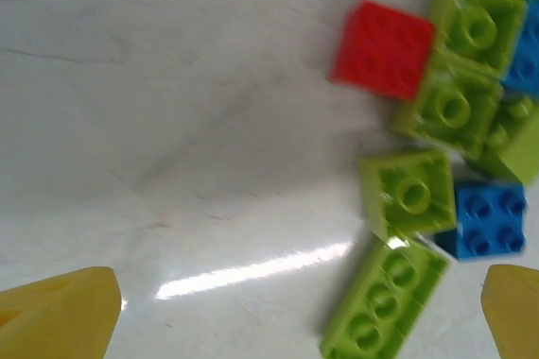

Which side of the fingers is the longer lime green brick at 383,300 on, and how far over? right by 38 mm
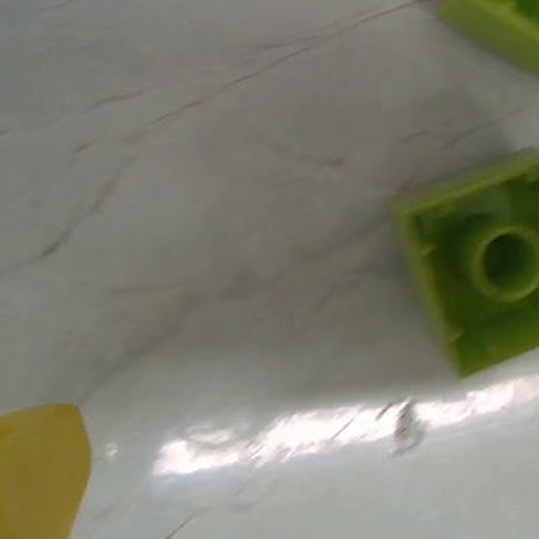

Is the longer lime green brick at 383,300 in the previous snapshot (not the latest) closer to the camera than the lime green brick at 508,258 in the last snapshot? no
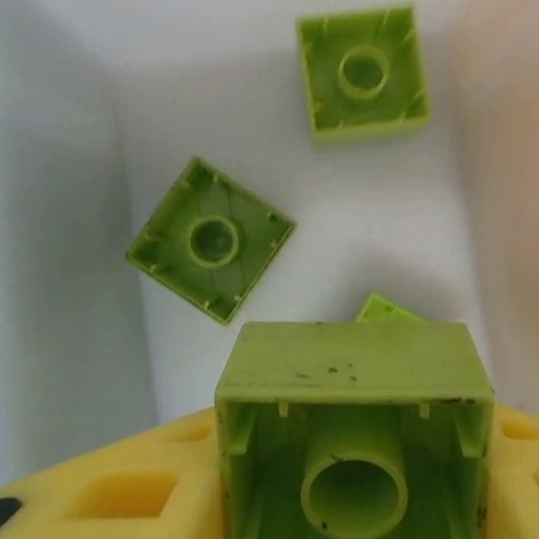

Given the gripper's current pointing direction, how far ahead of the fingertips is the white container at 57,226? 42 mm
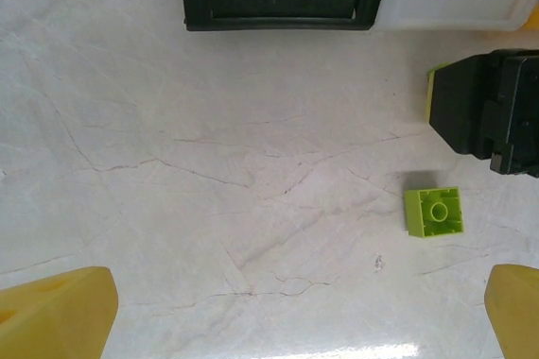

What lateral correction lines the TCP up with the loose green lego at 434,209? right by 94 mm
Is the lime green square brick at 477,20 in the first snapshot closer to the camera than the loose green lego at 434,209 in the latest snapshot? yes
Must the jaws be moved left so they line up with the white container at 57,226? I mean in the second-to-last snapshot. yes
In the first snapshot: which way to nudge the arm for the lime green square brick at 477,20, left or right right
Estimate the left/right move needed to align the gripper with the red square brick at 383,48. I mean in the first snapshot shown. right by 32 mm
